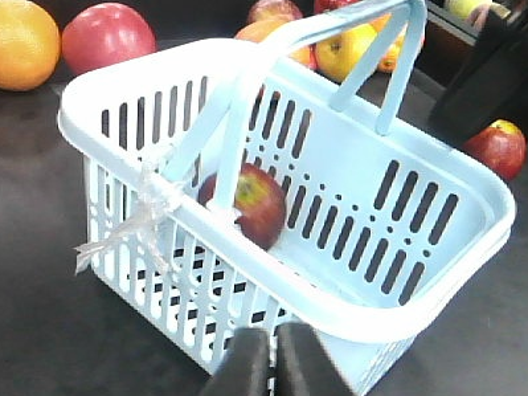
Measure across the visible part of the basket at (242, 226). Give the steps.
True span ≈ 28.1 cm
Edges: (93, 266), (481, 165)
Span in the image = √((481 - 93)² + (266 - 165)²) = 401 px
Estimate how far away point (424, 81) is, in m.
0.914
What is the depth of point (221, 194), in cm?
34.7
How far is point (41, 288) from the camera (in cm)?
48.3
